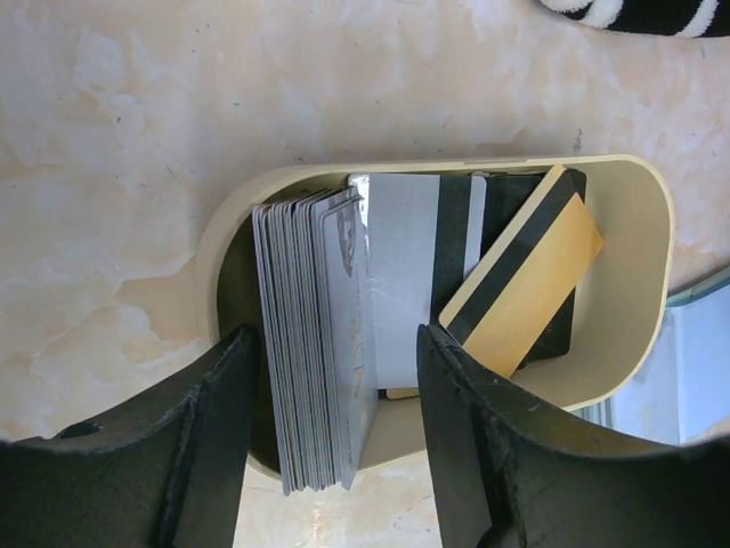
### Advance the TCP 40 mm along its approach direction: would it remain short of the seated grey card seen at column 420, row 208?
Yes

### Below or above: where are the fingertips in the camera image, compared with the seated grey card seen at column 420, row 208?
Below

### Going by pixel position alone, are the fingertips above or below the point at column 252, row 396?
Above

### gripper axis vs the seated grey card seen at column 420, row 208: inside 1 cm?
No

